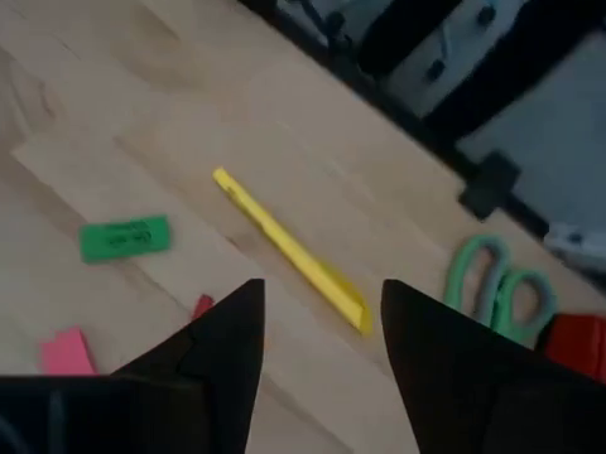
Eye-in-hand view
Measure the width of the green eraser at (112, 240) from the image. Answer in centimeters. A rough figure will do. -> About 2 cm.
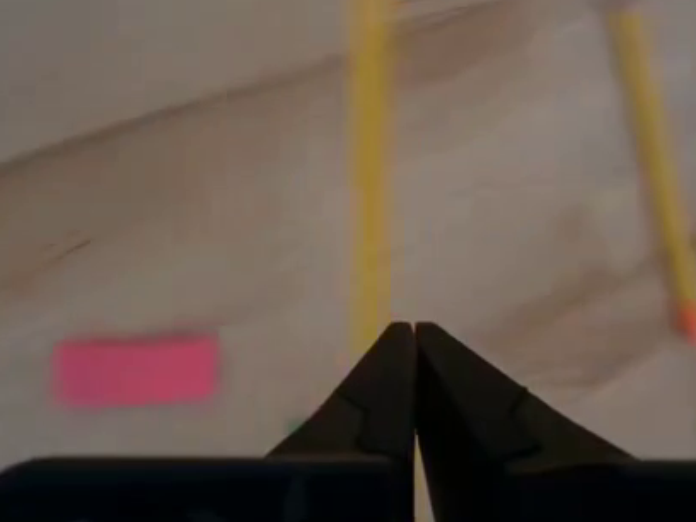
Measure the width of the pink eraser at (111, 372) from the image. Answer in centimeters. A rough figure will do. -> About 2 cm.
